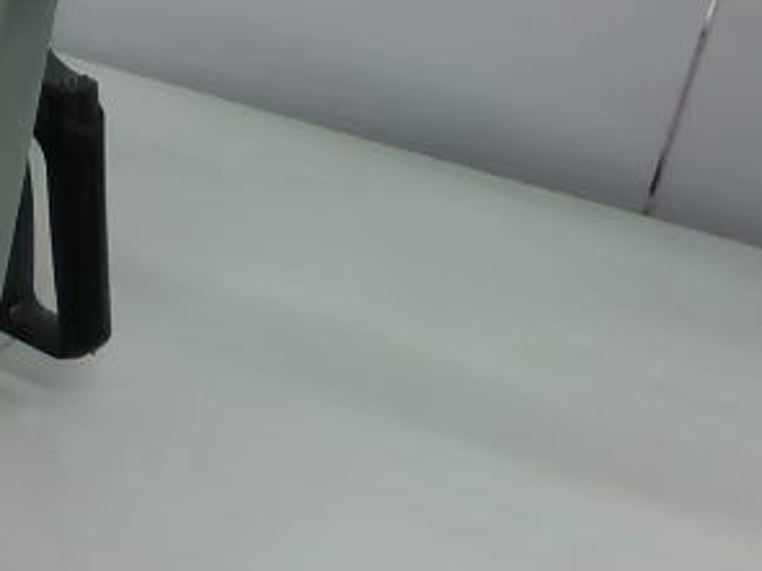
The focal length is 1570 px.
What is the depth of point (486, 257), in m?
0.730
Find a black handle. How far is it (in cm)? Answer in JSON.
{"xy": [71, 127], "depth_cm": 47.6}
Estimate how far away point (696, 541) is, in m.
0.518
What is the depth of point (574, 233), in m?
0.788
